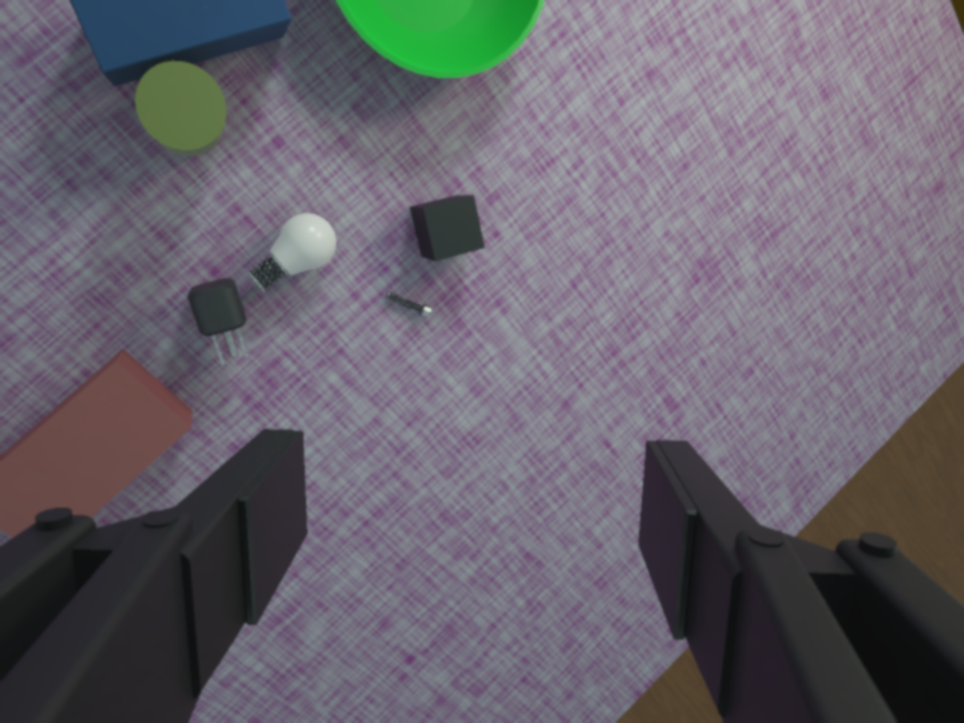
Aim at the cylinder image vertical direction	Up
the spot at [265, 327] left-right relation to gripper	Left
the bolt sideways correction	5 centimetres left
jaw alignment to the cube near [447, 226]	3 centimetres left and 4 centimetres up
